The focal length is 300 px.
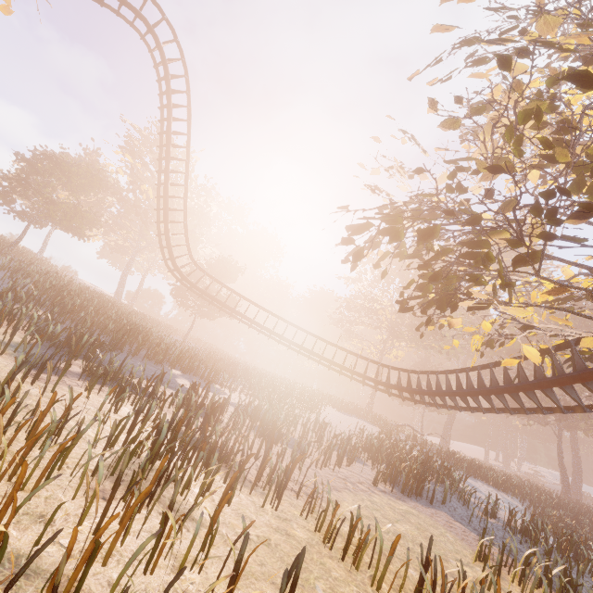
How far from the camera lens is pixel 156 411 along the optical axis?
9633 mm

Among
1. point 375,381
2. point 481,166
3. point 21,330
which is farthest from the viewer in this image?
point 375,381

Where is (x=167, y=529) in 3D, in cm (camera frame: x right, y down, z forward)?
(-213, 385, 489)

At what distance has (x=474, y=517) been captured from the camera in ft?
43.3

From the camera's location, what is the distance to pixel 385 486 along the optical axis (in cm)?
1198

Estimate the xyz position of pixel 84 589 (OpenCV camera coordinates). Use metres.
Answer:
(-2.46, 3.41, 3.45)

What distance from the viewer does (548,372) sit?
45.9 feet

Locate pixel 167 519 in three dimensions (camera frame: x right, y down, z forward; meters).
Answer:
(-1.81, 3.12, 4.15)

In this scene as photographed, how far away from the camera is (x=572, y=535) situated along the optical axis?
13500 mm

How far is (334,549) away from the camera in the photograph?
6344 millimetres

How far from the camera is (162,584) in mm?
3916

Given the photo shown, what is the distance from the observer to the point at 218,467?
21.3ft

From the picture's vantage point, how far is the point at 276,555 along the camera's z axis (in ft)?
17.7

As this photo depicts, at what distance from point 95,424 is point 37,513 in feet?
10.8

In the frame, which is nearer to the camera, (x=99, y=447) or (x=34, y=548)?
(x=34, y=548)

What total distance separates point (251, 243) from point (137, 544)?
219ft

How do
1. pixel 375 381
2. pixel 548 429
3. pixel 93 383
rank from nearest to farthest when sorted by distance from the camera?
pixel 93 383 → pixel 375 381 → pixel 548 429

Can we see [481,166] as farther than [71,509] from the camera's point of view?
Yes

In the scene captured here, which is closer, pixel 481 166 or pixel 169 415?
pixel 481 166

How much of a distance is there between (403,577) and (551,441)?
81982mm

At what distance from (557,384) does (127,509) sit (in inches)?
494

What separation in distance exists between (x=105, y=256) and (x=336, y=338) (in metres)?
60.2

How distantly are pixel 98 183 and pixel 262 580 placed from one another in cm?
3771
